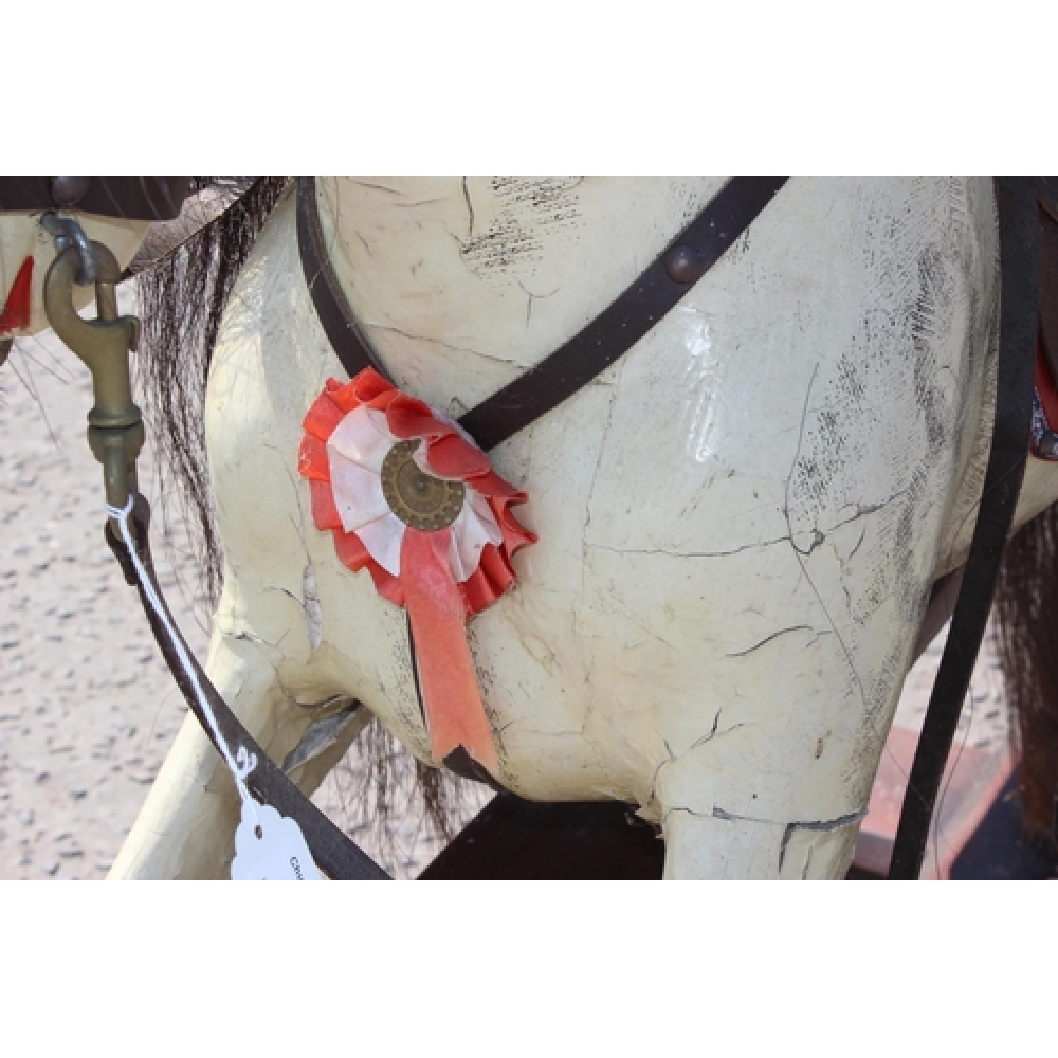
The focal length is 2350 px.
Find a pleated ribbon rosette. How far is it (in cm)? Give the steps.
Pixel: (417, 534)
Opposite edges: (362, 373), (494, 771)
Size in the image = √((494 - 362)² + (771 - 373)²) = 419 px
Real size ≈ 11.9 cm
Depth = focal length · real size / size in the image = 2350 · 11.9 / 419 = 66.7 cm
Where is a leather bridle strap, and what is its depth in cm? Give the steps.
Pixel: (991, 515)
Opposite edges: (915, 877), (1029, 178)
Size in the image = √((1029 - 915)² + (877 - 178)²) = 708 px
Real size ≈ 20.5 cm
Depth = focal length · real size / size in the image = 2350 · 20.5 / 708 = 68.0 cm
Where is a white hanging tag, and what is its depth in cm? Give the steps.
Pixel: (271, 849)
Opposite edges: (240, 824), (320, 881)
Size in the image = √((320 - 240)² + (881 - 824)²) = 98 px
Real size ≈ 3.0 cm
Depth = focal length · real size / size in the image = 2350 · 3.0 / 98 = 71.9 cm
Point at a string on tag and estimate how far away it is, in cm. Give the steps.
Pixel: (161, 614)
Opposite edges: (106, 504), (259, 834)
Size in the image = √((259 - 106)² + (834 - 504)²) = 364 px
Real size ≈ 11.2 cm
Depth = focal length · real size / size in the image = 2350 · 11.2 / 364 = 72.3 cm
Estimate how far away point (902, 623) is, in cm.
66.6
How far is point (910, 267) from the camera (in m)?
0.635
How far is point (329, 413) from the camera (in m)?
0.667
